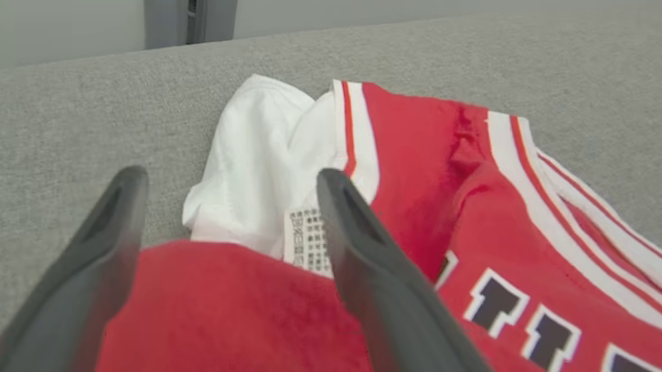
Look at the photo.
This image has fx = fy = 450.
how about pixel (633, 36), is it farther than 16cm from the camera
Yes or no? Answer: yes
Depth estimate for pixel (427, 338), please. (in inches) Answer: Looks like 2.6in.
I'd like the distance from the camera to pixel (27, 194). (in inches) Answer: Its depth is about 6.1in.
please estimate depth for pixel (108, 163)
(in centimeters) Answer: Depth: 17.1cm.
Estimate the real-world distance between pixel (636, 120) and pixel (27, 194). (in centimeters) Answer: That's roughly 30.3cm.
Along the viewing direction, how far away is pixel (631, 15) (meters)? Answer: Around 0.363m.
